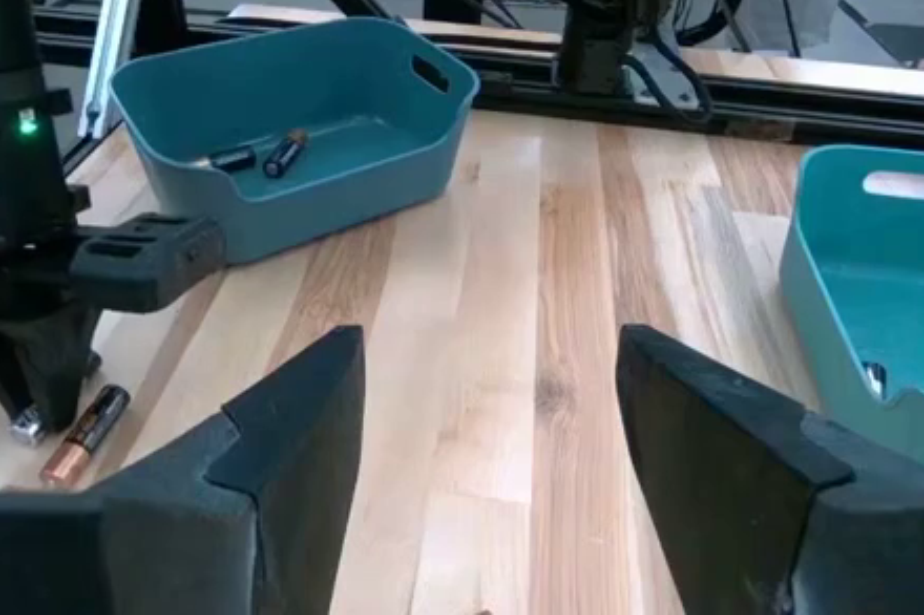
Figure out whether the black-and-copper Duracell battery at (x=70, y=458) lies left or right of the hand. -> left
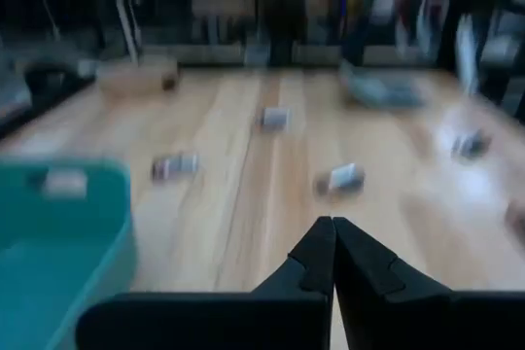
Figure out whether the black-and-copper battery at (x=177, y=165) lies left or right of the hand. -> left
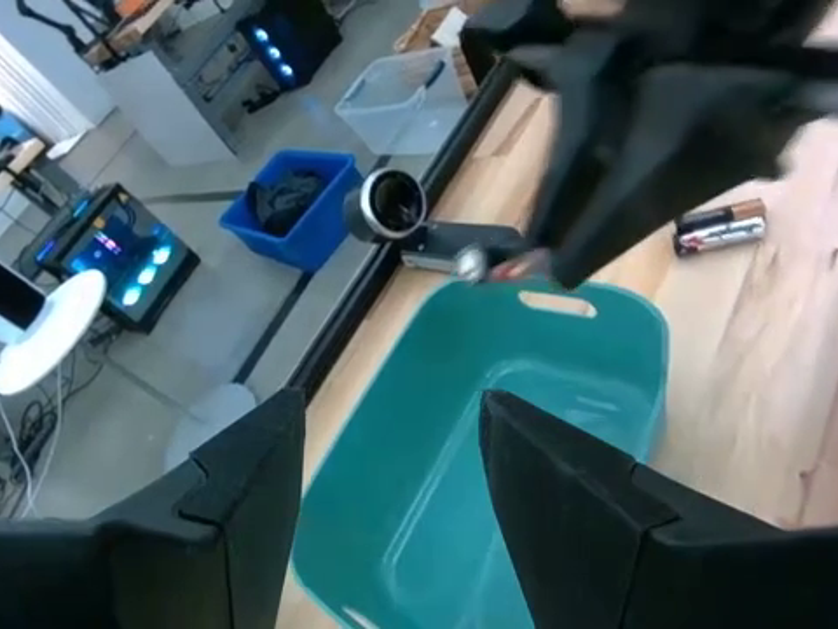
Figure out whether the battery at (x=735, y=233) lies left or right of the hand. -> right
